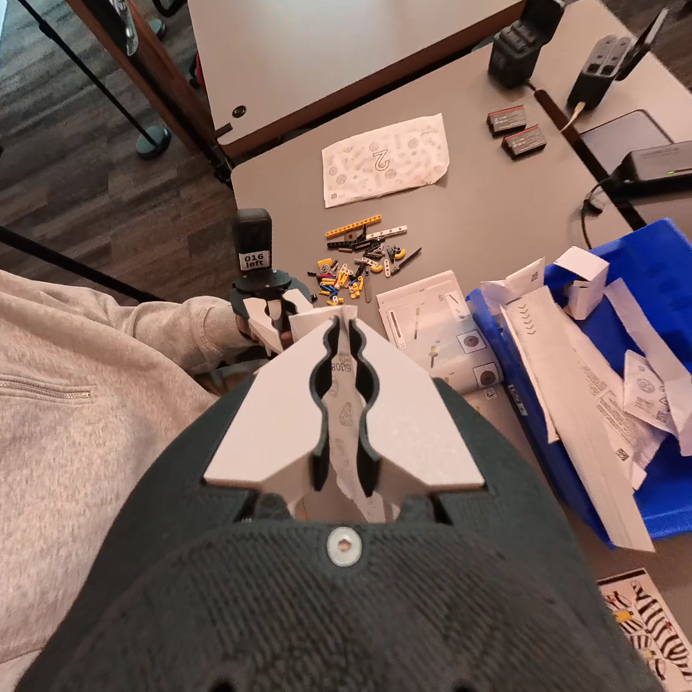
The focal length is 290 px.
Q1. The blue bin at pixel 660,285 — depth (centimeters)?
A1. approx. 34 cm

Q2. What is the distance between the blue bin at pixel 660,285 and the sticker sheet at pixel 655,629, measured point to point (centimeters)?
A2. approx. 38 cm

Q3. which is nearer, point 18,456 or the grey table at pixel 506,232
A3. point 18,456

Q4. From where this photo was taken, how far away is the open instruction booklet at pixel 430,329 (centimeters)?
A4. approx. 44 cm

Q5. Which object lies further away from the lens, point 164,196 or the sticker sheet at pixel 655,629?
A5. point 164,196

